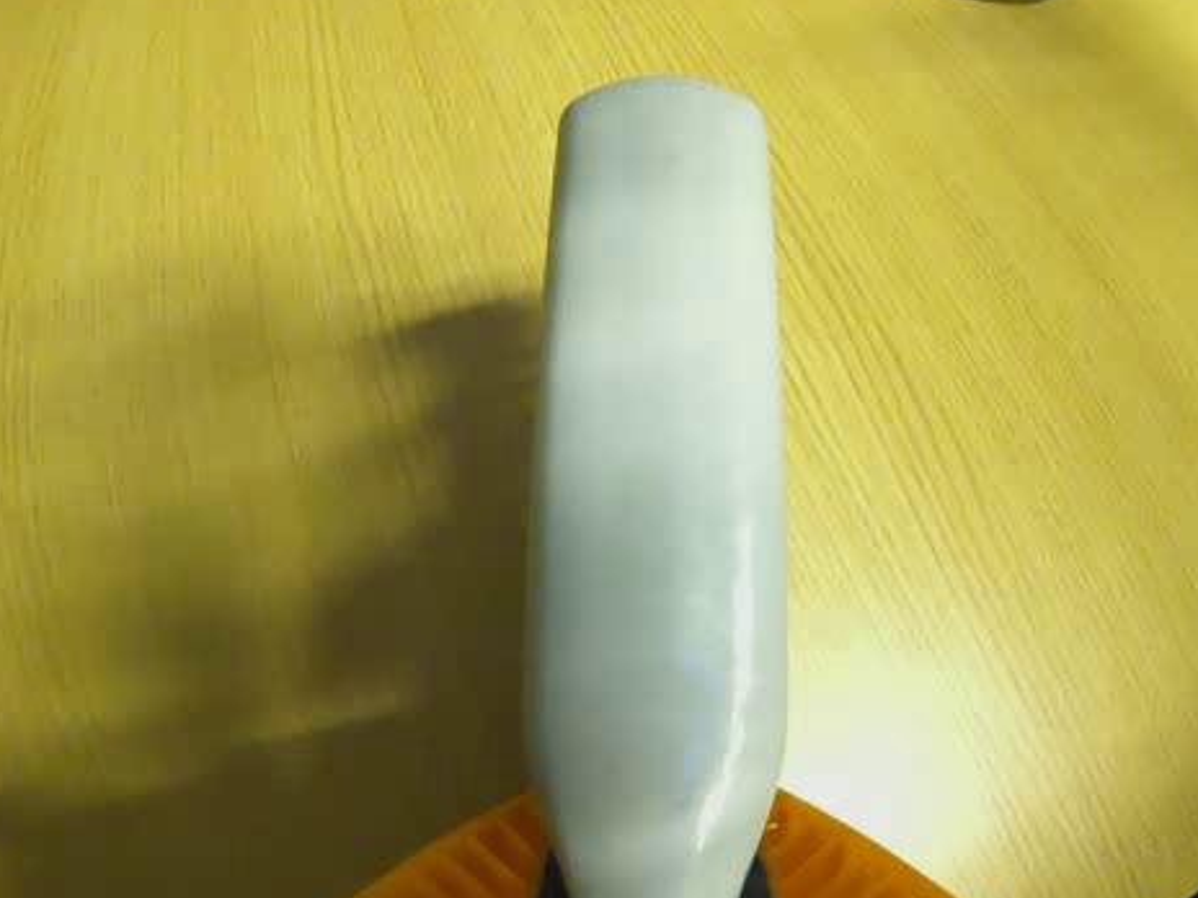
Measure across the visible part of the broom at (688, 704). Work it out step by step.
Actual size ≈ 3.3 cm
Edge pixels: (527, 704), (786, 704)
Apparent size = 786 − 527 = 259 px
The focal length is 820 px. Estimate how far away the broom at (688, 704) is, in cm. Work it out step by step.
Distance = focal length × actual size ÷ apparent size = 820 × 3.3 ÷ 259 = 10.4 cm
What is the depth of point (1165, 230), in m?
0.30
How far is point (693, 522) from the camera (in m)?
0.10
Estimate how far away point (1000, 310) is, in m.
0.27
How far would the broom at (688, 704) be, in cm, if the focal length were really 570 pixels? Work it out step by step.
Distance = focal length × actual size ÷ apparent size = 570 × 3.3 ÷ 259 = 7.3 cm
